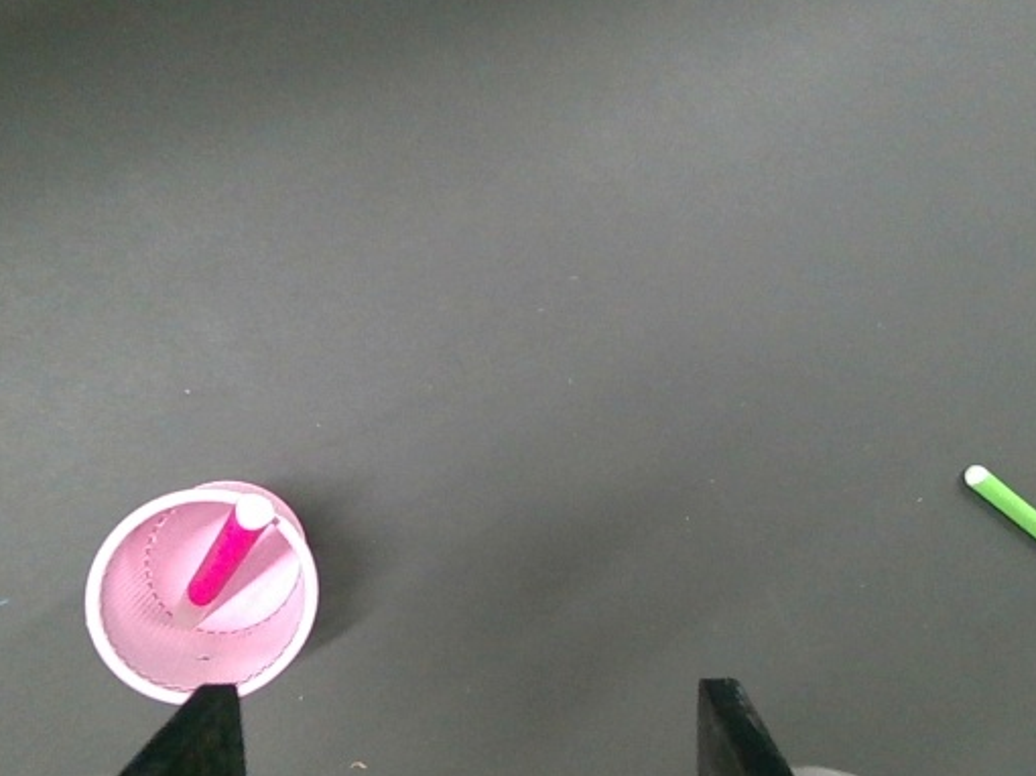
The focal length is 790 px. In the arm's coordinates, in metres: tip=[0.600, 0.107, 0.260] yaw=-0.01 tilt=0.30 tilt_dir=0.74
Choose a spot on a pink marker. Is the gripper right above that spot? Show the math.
Pink marker: pixel (252, 516)
Spot straight below the gripper: (395, 609)
Offset right in the image ≈ -0.066 m
Offset up in the image ≈ 0.049 m
Image right, in the arm's axes = (cos(yaw), sin(yaw)) = (cos(-0.01), sin(-0.01)) = (1.000, -0.010)
Image up, in the arm's axes = (-sin(yaw), cos(yaw)) = (0.010, 1.000)
Move = offset right × image right + offset up × image up = -0.066 × (1.000, -0.010) + 0.049 × (0.010, 1.000) = (-0.066, 0.050) m
New position = tip + move = (0.600, 0.107) + (-0.066, 0.050) = (0.534, 0.157) m
Length of the move = √((-0.066)² + 0.050²) = 0.083 m
Lined up (within 0.02 m)? 0.083 ≥ 0.02, so no
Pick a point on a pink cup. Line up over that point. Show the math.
Pink cup: pixel (252, 630)
Spot straight below the gripper: (395, 609)
Offset right in the image ≈ -0.069 m
Offset up in the image ≈ -0.005 m
Image right, in the arm's axes = (cos(yaw), sin(yaw)) = (cos(-0.01), sin(-0.01)) = (1.000, -0.010)
Image up, in the arm's axes = (-sin(yaw), cos(yaw)) = (0.010, 1.000)
Move = offset right × image right + offset up × image up = -0.069 × (1.000, -0.010) + (-0.005) × (0.010, 1.000) = (-0.069, -0.004) m
New position = tip + move = (0.600, 0.107) + (-0.069, -0.004) = (0.531, 0.103) m
Length of the move = √((-0.069)² + (-0.004)²) = 0.069 m
Already lined up (within 0.02 m)? 0.069 ≥ 0.02, so no
